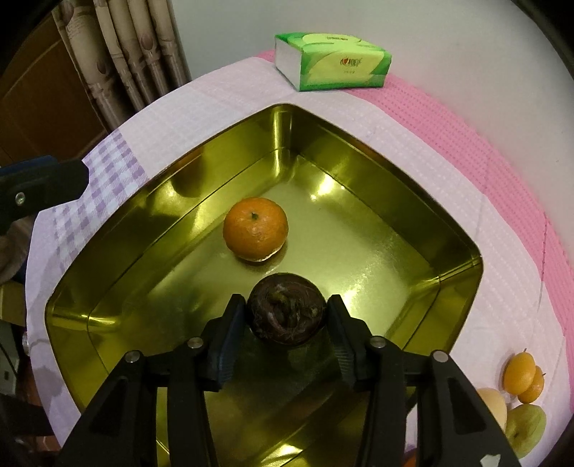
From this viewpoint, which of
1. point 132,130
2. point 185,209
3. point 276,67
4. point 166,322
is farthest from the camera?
point 276,67

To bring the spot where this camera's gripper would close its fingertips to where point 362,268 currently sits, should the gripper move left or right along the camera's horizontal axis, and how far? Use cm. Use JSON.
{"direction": "right", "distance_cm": 4.8}

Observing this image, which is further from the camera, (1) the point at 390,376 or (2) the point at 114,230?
(2) the point at 114,230

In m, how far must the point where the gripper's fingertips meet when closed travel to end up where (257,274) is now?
0.03

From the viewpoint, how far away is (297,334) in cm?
10.0

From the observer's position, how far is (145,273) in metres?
0.13

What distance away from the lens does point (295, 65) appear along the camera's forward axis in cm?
19.6

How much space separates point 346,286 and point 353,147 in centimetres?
8.7

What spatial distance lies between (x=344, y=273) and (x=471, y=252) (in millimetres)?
83

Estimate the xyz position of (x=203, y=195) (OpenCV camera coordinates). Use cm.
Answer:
(-5.9, -3.5, 14.9)

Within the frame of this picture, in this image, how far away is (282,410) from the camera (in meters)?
0.10

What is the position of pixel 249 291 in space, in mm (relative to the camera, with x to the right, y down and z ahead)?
(-22, 29, 131)

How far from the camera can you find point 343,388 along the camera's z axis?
10.7cm

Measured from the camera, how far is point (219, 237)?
5.66 inches

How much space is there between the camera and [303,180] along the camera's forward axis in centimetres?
16.2

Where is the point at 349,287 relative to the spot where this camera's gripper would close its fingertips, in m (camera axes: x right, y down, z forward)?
(0.038, -0.009, 0.003)

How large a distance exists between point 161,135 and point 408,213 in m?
0.24

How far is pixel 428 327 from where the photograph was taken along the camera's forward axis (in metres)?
0.10

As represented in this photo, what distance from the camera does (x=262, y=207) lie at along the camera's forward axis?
0.12 meters

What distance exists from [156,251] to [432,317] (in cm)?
19.0

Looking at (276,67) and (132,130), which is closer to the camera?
(132,130)

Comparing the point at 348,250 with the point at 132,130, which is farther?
the point at 132,130

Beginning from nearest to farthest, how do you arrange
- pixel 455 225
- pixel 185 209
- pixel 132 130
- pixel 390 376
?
pixel 390 376 → pixel 455 225 → pixel 185 209 → pixel 132 130

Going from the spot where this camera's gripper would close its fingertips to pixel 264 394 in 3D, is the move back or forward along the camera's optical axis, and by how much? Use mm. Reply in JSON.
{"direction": "back", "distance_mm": 23}

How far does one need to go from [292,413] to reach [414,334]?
0.293 feet

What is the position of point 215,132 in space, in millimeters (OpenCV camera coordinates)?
(-68, -107, 186)

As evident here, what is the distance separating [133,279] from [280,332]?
0.11 metres
